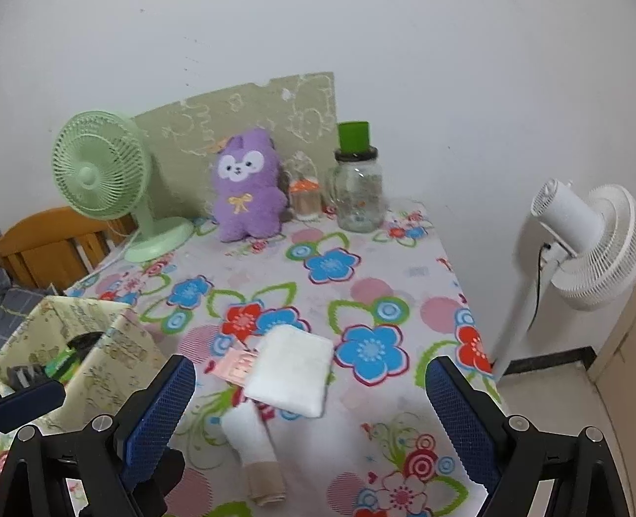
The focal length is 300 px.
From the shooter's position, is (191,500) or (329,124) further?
(329,124)

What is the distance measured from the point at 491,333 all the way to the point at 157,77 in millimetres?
1140

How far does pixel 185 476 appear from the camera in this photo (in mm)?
198

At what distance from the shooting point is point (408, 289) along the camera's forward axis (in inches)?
15.16

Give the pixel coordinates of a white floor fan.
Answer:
(593,243)

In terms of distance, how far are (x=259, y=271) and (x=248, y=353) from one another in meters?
0.17

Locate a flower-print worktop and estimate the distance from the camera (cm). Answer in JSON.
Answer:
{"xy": [361, 298], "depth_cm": 38.3}

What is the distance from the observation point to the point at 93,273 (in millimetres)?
526

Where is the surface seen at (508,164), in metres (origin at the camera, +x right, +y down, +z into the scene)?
(0.428, -0.216, 0.563)

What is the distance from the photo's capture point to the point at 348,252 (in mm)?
478

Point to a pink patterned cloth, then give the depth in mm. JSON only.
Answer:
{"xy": [238, 367], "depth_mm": 296}

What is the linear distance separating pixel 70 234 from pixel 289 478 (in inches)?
36.76

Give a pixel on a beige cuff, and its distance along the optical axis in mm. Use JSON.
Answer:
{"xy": [266, 481], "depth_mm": 186}

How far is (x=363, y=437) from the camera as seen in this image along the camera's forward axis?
22.5cm

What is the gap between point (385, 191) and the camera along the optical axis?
634 mm

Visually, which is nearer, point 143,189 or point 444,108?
point 143,189

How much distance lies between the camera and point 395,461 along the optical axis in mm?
201

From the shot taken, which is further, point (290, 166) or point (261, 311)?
point (290, 166)

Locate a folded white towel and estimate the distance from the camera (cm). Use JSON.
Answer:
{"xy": [292, 372], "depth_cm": 26.0}

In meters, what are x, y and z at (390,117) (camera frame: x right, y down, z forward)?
(0.144, -0.281, 0.549)

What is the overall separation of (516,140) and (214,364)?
2.329ft

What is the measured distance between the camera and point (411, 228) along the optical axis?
52.1 cm
